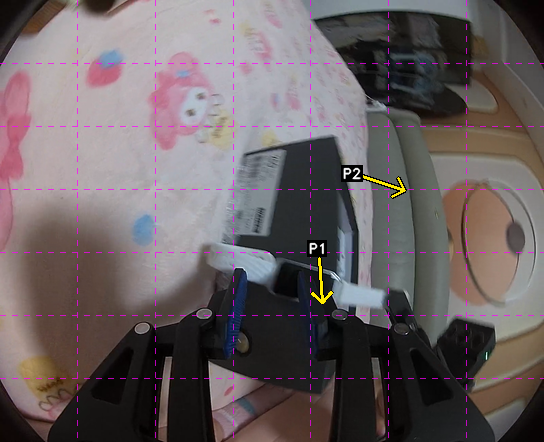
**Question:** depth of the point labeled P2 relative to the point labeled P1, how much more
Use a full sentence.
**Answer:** Measured from the camera, the point labeled P2 sits behind the point labeled P1 by 83.5cm.

